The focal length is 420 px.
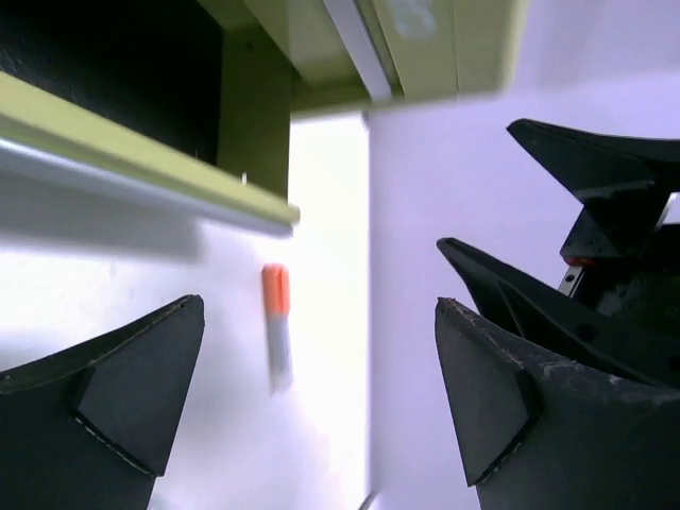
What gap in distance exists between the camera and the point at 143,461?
104mm

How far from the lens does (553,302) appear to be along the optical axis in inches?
7.63

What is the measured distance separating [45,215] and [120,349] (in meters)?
0.129

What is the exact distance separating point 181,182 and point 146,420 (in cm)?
8.8

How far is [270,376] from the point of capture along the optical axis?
15.11 inches

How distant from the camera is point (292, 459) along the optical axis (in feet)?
1.393

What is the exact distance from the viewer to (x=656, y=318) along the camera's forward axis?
0.633 ft

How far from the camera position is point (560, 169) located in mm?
251

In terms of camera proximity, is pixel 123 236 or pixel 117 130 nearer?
pixel 117 130

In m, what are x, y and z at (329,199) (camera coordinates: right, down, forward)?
(-0.003, -0.081, 0.571)

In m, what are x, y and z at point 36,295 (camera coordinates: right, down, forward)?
(-0.129, 0.016, 0.180)

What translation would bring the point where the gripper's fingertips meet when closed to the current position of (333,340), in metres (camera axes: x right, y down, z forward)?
(0.007, 0.092, 0.409)

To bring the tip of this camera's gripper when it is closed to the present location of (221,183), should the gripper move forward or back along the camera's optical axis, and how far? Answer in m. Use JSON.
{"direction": "forward", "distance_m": 0.030}

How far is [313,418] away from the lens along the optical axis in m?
0.484

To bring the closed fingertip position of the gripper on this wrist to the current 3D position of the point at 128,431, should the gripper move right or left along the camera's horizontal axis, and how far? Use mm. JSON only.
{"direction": "left", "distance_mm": 42}

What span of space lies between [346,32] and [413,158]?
672 millimetres

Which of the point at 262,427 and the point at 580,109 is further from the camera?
the point at 580,109

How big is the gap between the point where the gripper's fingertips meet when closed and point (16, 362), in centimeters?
13.0

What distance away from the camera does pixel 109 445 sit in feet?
0.290

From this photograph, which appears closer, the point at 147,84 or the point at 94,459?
the point at 94,459

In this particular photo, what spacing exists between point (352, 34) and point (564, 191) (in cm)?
67.6

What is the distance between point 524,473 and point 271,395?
12.99 inches

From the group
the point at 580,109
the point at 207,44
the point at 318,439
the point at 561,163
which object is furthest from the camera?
the point at 580,109

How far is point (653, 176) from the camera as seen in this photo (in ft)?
0.716

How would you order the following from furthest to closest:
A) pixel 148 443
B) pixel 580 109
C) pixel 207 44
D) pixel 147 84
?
pixel 580 109 → pixel 207 44 → pixel 147 84 → pixel 148 443

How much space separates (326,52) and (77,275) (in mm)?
173

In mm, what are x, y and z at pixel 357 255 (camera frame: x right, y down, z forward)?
(43, -6, 699)
